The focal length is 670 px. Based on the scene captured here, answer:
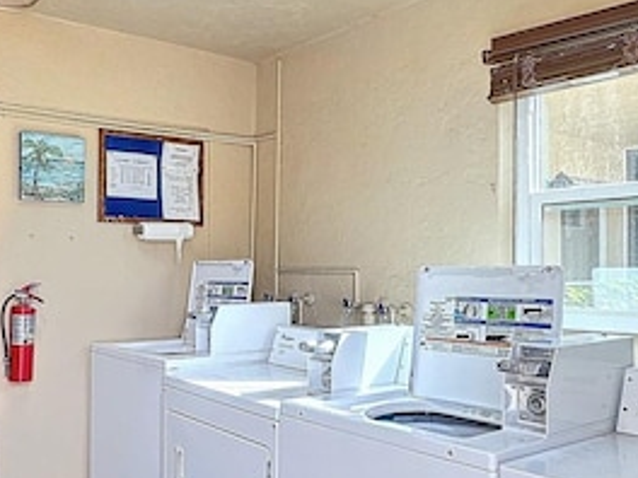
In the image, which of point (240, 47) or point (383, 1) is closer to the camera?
point (383, 1)

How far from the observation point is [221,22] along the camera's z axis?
328cm

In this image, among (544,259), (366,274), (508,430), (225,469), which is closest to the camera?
(508,430)

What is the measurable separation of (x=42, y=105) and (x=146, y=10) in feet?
2.16

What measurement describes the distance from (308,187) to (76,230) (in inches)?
47.6

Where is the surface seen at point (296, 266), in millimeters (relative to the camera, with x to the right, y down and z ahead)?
(-156, 156, 3580)

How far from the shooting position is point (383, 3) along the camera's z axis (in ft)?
10.2

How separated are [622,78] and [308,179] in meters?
1.49

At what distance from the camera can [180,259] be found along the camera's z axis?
3586 millimetres

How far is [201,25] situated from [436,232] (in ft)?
4.96

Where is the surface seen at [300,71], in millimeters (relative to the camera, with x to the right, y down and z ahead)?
(-137, -874, 3646)

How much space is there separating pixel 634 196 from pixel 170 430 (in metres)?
1.86

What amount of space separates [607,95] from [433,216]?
74 cm

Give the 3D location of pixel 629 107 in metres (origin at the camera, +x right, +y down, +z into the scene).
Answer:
(1.01, -0.43, 2.56)

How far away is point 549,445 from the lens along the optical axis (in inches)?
70.3

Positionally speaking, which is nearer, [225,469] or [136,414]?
[225,469]

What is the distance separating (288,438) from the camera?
2074 mm

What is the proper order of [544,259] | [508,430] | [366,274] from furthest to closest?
[366,274] → [544,259] → [508,430]

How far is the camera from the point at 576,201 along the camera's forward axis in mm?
2645

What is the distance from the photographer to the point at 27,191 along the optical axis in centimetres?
298

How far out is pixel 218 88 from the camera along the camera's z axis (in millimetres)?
3764

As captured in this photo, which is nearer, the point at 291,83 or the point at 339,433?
the point at 339,433

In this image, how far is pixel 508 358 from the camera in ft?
6.71
